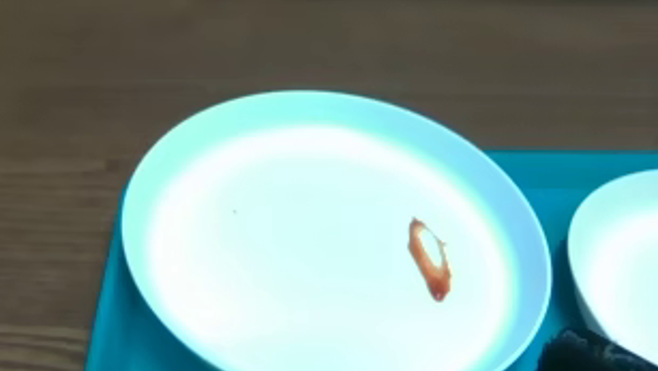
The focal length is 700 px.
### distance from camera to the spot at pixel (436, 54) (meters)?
It's roughly 0.521m from the lens.

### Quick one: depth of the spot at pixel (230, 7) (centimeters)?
56.0cm or so.

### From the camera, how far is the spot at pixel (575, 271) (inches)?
12.7in or so.

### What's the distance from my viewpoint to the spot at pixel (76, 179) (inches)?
Approximately 14.5in.

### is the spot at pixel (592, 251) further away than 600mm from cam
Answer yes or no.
no

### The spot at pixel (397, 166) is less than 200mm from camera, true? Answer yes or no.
no

